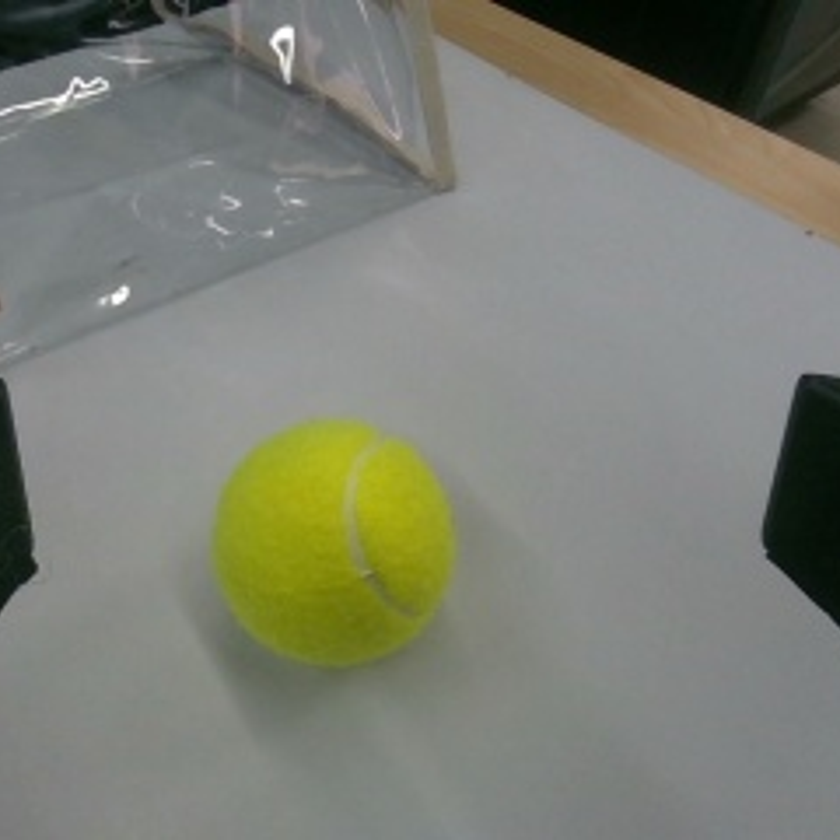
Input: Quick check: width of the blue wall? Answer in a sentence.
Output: This image doesn't seem to have a blue wall in it.
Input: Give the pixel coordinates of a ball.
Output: (334, 537)
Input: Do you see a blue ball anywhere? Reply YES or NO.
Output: NO
